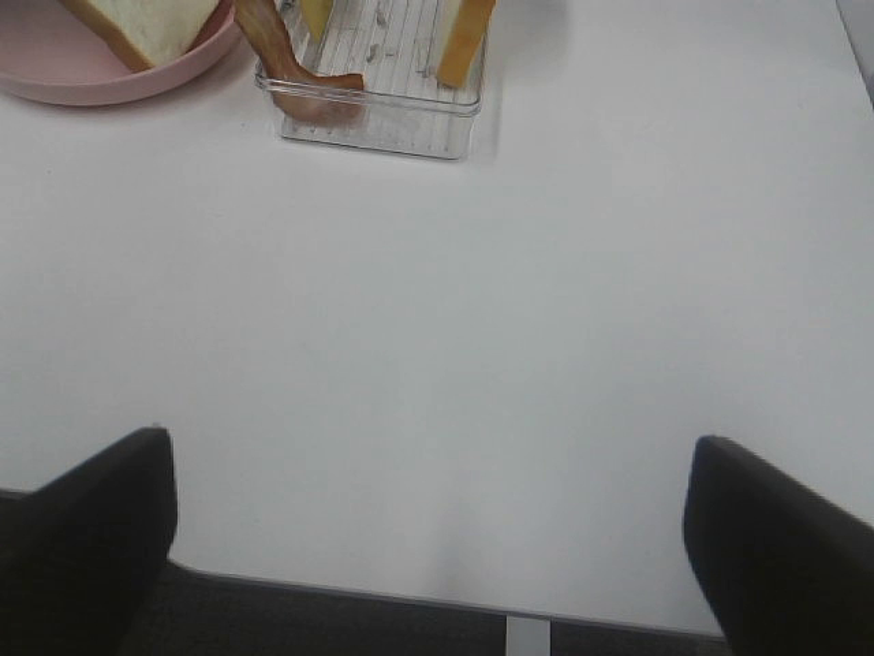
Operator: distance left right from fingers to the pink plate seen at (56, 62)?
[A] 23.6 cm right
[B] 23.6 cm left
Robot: B
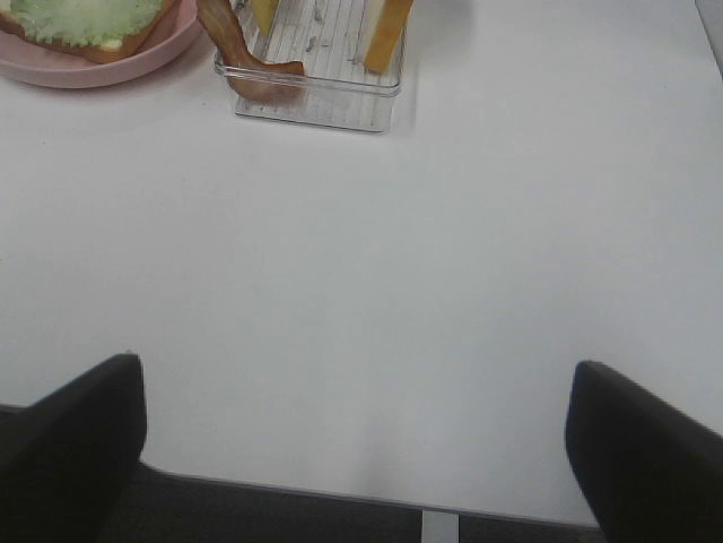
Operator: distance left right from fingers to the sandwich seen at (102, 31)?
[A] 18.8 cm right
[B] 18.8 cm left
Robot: B
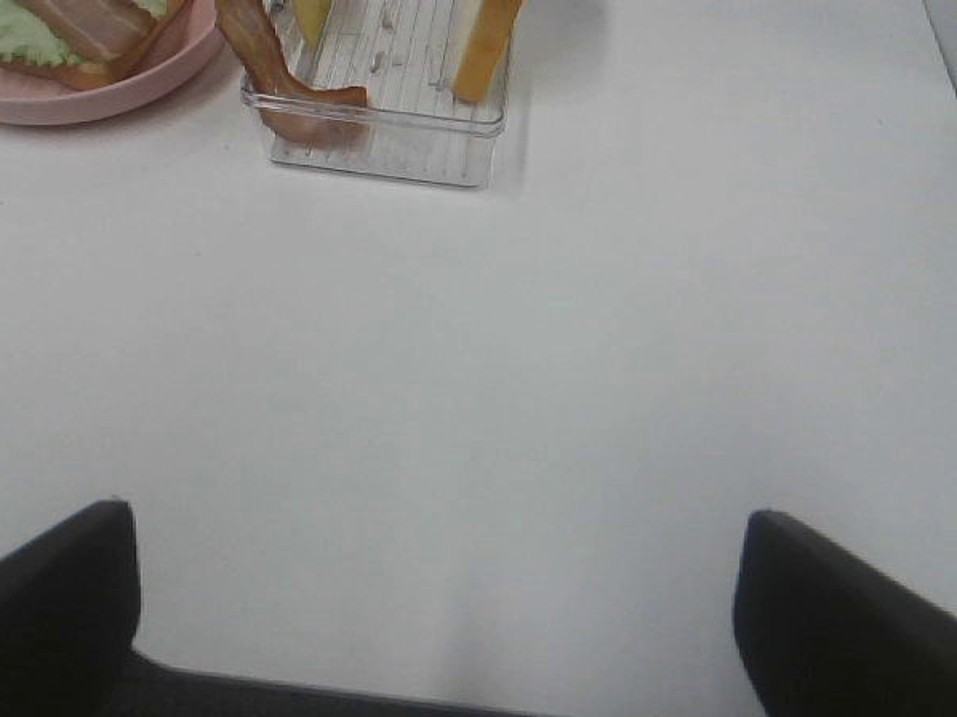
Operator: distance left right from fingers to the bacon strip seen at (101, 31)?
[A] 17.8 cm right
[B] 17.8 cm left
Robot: B
